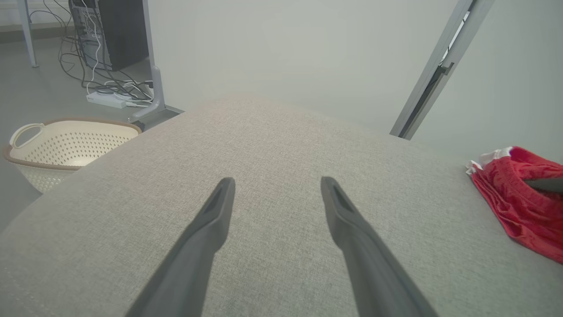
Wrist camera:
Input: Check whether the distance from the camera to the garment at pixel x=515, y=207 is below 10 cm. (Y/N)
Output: N.
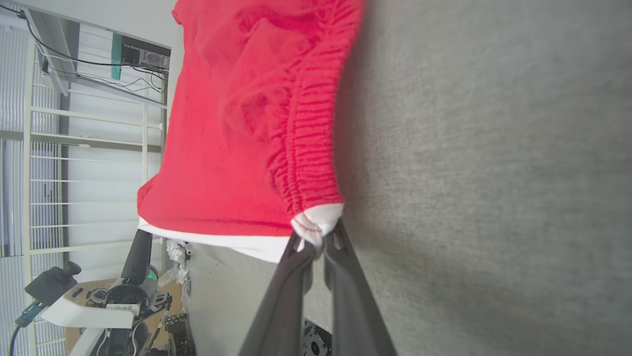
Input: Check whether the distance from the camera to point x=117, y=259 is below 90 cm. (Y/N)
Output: N.
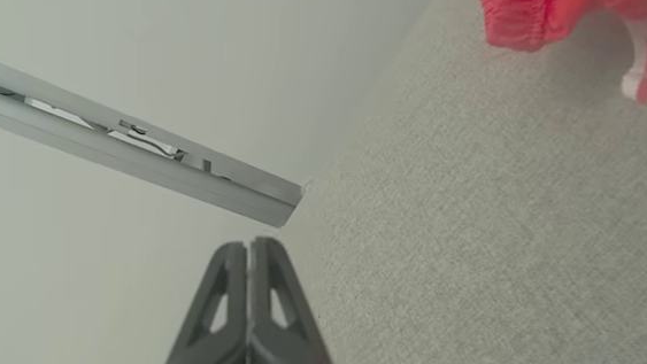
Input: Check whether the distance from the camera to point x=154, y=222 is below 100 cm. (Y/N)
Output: Y.
